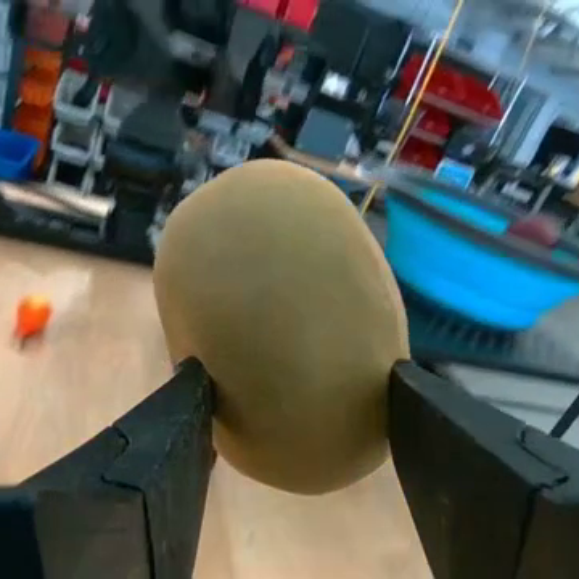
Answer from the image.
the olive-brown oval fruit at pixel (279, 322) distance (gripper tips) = 1.9 centimetres
